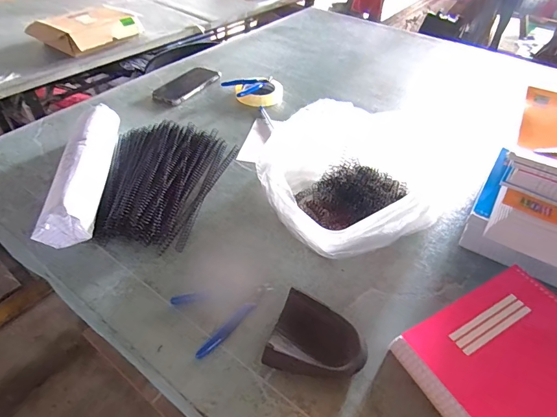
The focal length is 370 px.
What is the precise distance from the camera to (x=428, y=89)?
94.6cm

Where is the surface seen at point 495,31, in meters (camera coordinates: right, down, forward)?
(1.033, -0.844, 1.750)

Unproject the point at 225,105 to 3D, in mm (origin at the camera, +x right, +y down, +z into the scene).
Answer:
(-120, -235, 839)

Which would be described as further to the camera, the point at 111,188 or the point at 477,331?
the point at 111,188

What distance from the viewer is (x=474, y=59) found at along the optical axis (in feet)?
3.74

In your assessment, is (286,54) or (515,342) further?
(286,54)

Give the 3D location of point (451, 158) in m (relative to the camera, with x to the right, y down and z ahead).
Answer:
(0.297, -0.085, 0.630)

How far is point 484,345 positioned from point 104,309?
0.45m

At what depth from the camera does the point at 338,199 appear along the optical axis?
592mm

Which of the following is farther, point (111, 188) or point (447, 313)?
point (111, 188)

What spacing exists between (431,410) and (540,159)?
0.31 metres

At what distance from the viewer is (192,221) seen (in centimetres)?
56.6

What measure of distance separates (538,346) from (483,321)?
5.7 cm

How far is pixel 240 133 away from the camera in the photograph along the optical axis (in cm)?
75.5

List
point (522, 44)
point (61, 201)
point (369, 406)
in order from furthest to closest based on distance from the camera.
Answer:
point (522, 44), point (61, 201), point (369, 406)

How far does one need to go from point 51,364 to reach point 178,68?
112.2cm

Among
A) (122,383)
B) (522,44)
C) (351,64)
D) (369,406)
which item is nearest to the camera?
(369,406)

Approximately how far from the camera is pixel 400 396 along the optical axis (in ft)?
1.30

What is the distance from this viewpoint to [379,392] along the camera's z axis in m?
0.40

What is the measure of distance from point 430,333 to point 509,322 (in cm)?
9.7

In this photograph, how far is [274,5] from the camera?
207.9 centimetres

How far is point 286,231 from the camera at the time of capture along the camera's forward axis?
22.24 inches

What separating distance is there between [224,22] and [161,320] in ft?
5.34
